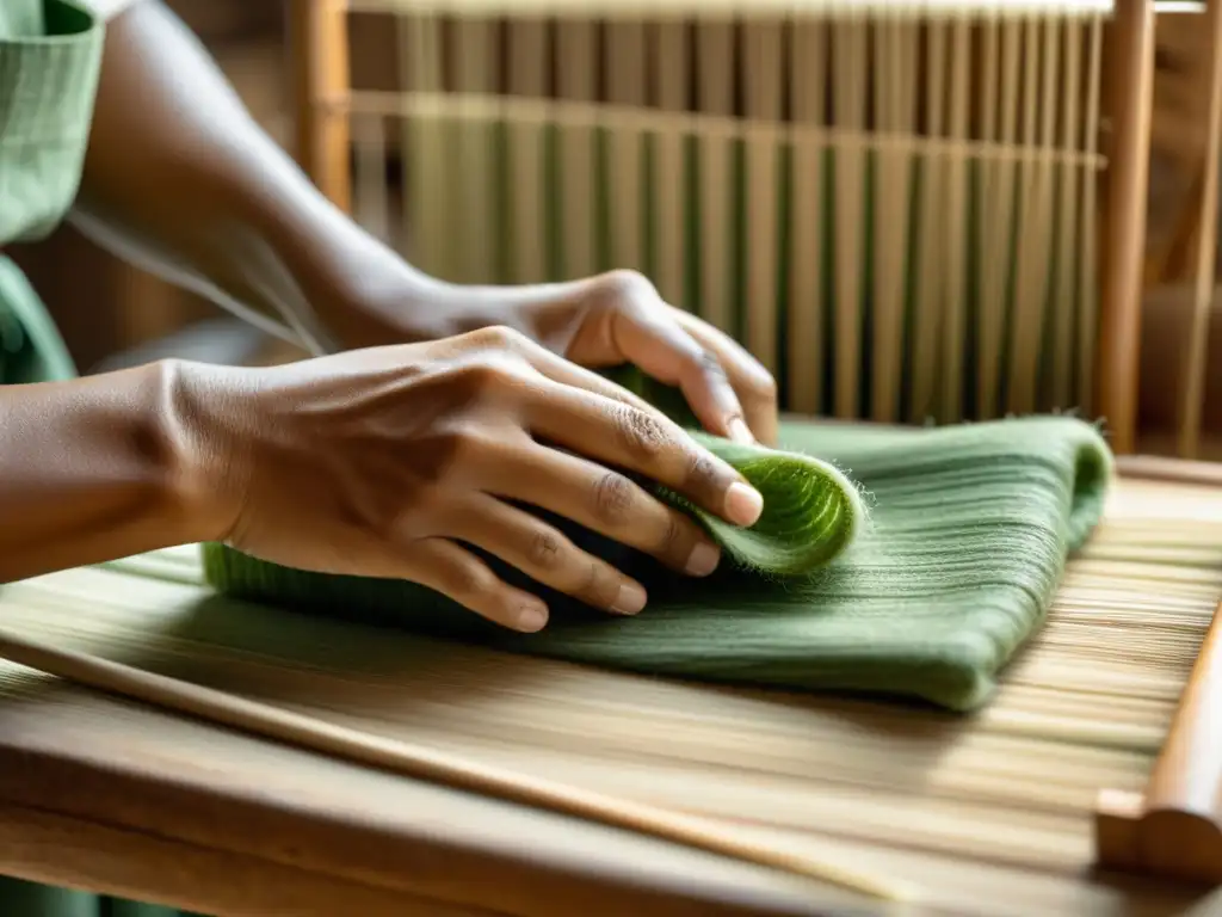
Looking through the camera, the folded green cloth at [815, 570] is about 76.3 centimetres away.
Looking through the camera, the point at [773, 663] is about 72.1 centimetres away.
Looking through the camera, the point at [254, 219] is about 92.3 centimetres away.
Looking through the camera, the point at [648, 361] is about 84.2 centimetres away.
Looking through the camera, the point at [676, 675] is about 73.7 centimetres away.
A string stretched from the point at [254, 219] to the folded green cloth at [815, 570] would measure 29.6 centimetres.
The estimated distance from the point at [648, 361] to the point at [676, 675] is 14.9 centimetres.
